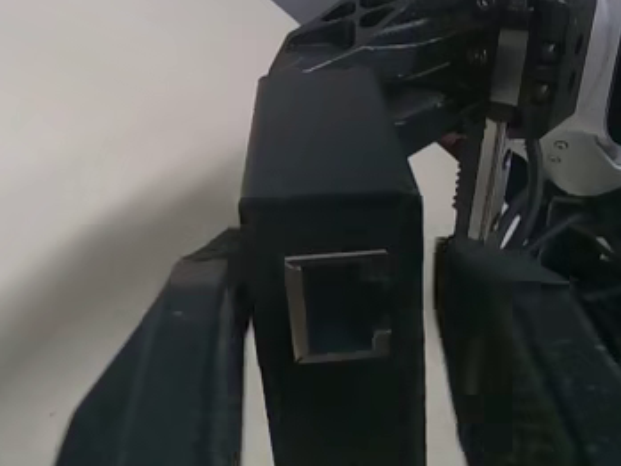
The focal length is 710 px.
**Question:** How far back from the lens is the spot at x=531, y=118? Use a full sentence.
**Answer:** The spot at x=531, y=118 is at a depth of 17.4 cm.

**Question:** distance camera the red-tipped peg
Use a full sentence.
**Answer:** I don't see the red-tipped peg anywhere in the frame.

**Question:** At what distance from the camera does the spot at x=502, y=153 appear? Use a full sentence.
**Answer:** The camera sees the spot at x=502, y=153 at a depth of 19.2 cm.

